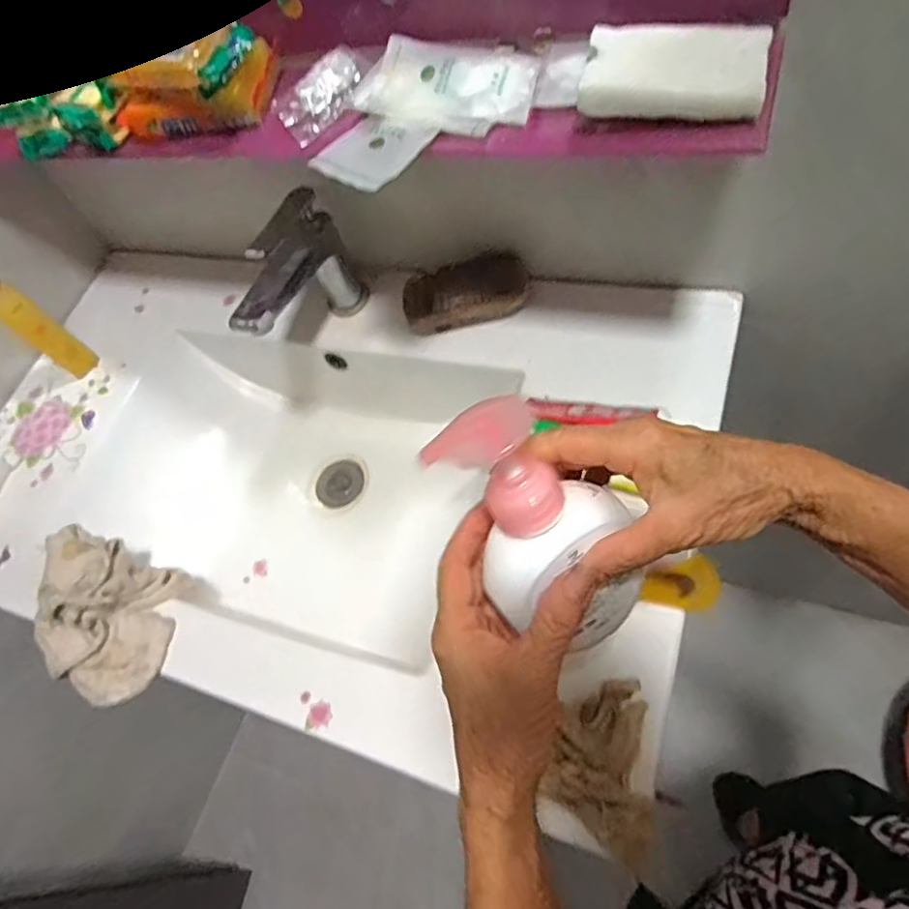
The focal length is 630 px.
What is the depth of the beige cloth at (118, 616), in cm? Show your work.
Opposite edges: (120, 540), (54, 679)
Real size across the view ≈ 14.0 cm
Size in pixels = √((120 − 54)² + (679 − 540)²) = 154 px
Distance from the camera = focal length × real size / size in pixels = 630 × 14.0 / 154 = 57.3 cm
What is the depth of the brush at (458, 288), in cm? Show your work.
Opposite edges: (403, 311), (529, 275)
Real size across the view ≈ 13.0 cm
Size in pixels = √((529 − 403)² + (311 − 275)²) = 131 px
Distance from the camera = focal length × real size / size in pixels = 630 × 13.0 / 131 = 62.5 cm
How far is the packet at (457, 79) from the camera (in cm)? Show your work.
Opposite edges: (362, 80), (533, 99)
Real size across the view ≈ 11.4 cm
Size in pixels = √((533 − 362)² + (99 − 80)²) = 172 px
Distance from the camera = focal length × real size / size in pixels = 630 × 11.4 / 172 = 41.8 cm
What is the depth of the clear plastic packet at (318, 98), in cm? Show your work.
Opposite edges: (284, 128), (361, 56)
Real size across the view ≈ 7.6 cm
Size in pixels = √((361 − 284)² + (128 − 56)²) = 105 px
Distance from the camera = focal length × real size / size in pixels = 630 × 7.6 / 105 = 45.6 cm
